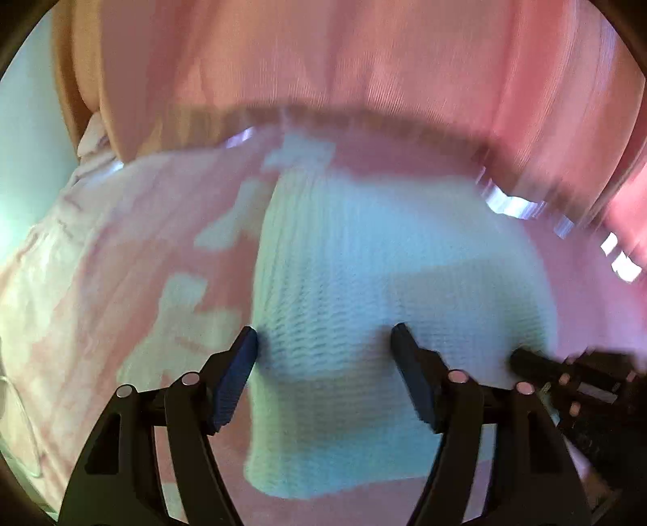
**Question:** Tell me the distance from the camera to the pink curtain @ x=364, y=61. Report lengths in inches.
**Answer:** Approx. 9.9in

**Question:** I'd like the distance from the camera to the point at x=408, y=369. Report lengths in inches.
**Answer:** Approx. 3.6in

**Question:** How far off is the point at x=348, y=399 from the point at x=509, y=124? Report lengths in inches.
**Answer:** Approx. 17.1in

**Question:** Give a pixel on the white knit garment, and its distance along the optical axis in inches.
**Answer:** x=364, y=263, 5.6in

